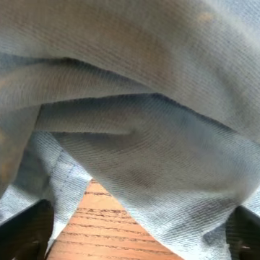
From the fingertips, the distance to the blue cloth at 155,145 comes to 1.3 inches.
